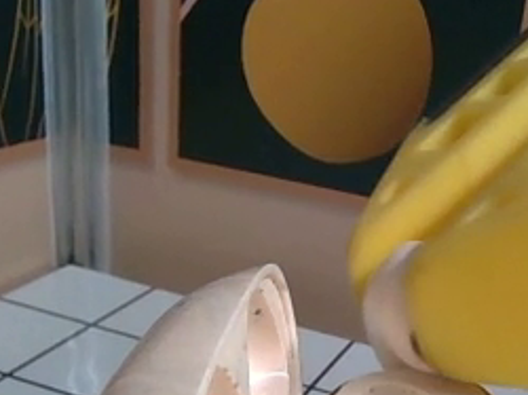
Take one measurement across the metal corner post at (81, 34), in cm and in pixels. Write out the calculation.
Real size: about 5.7 cm
Edges: (44, 36), (107, 34)
Size in pixels = sqrt((107 - 44)^2 + (36 - 34)^2) = 63 px
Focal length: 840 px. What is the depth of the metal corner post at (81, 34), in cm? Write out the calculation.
Depth = focal length * real size / size in pixels = 840 * 5.7 / 63 = 76.0 cm
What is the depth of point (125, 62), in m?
0.787
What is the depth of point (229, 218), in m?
0.810
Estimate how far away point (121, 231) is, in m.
0.857
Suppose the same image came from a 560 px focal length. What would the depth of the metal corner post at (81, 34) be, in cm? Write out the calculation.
Depth = focal length * real size / size in pixels = 560 * 5.7 / 63 = 50.7 cm
